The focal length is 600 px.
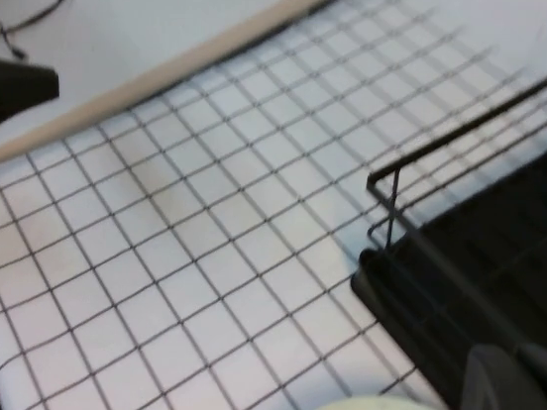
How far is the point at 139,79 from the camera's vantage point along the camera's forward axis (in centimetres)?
67.2

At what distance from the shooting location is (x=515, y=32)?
0.710 metres

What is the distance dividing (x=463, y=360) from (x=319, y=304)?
127 millimetres

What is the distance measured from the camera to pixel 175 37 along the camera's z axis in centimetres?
70.8

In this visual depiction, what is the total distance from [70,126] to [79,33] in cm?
13.4

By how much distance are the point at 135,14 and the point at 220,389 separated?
0.470 meters

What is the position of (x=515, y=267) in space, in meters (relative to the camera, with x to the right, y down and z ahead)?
(0.215, 0.056, 0.537)

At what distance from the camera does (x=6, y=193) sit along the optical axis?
62.0 cm

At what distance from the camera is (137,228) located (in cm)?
58.9

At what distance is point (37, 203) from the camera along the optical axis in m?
0.612

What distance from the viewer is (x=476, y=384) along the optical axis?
0.106m

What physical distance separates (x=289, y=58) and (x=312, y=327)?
0.367 meters

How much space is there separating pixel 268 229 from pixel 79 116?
24.6cm

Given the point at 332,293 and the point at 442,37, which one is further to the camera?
the point at 442,37

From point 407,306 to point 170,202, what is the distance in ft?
0.839

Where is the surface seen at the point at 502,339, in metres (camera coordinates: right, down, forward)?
(0.184, 0.108, 0.485)

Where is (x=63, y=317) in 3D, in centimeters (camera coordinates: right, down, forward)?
(-18.6, 10.0, 52.8)

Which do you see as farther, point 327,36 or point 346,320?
point 327,36

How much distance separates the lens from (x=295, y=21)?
0.789m

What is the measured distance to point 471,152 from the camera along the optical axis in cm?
63.9
